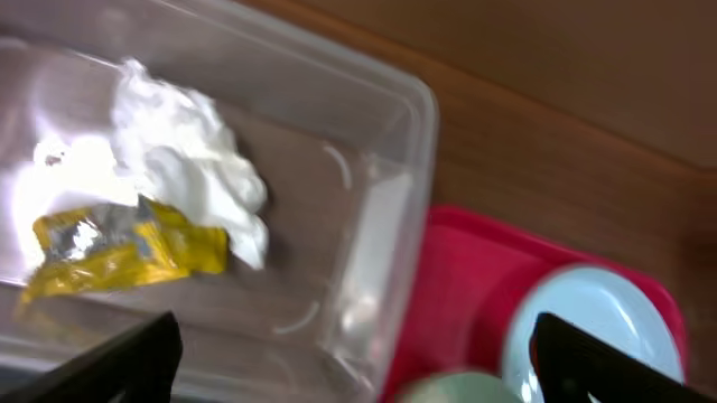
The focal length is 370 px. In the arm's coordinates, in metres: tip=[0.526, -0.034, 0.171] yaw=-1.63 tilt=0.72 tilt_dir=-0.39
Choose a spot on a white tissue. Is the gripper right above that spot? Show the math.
White tissue: at (177, 157)
Spot straight below the gripper: (288, 300)
Error right in the image ≈ -0.073 m
Error up in the image ≈ 0.083 m
Image right, in the arm's axes = (cos(yaw), sin(yaw)) = (cos(-1.63), sin(-1.63)) = (-0.059, -0.998)
Image up, in the arm's axes = (-sin(yaw), cos(yaw)) = (0.998, -0.059)
Move = error right × image right + error up × image up = -0.073 × (-0.059, -0.998) + 0.083 × (0.998, -0.059) = (0.087, 0.068) m
Goal = tip + move = (0.526, -0.034) + (0.087, 0.068) = (0.613, 0.034) m
Length of the move = √(0.087² + 0.068²) = 0.110 m
Lined up (within 0.02 m)? 0.110 ≥ 0.02, so no
